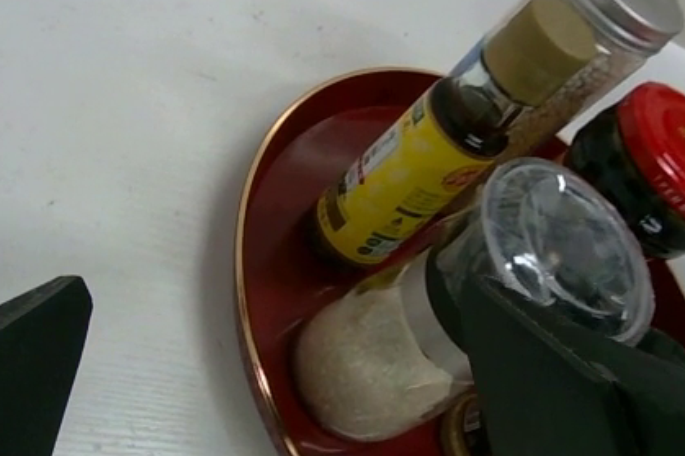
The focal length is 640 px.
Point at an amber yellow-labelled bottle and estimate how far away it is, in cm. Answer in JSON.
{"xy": [452, 136], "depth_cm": 23.1}
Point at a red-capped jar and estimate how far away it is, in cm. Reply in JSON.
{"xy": [654, 152], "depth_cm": 22.9}
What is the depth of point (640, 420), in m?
0.073
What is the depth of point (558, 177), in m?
0.193
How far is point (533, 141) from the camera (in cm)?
30.6
